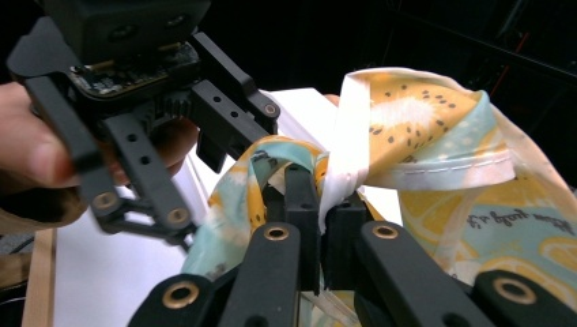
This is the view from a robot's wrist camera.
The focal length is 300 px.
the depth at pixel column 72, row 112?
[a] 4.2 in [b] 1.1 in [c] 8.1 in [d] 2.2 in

a

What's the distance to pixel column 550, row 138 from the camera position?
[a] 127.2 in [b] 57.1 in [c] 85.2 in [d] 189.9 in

b

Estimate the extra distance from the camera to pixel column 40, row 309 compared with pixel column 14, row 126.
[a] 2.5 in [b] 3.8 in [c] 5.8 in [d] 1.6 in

c

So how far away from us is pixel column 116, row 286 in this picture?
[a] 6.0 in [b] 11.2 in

b

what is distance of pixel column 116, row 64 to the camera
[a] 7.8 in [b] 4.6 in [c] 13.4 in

b

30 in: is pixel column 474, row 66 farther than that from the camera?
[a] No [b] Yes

b

